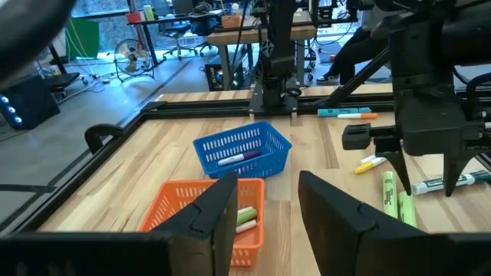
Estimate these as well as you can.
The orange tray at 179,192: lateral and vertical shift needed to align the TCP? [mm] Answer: left by 113 mm; down by 147 mm
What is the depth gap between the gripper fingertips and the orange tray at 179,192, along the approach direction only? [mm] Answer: 231 mm
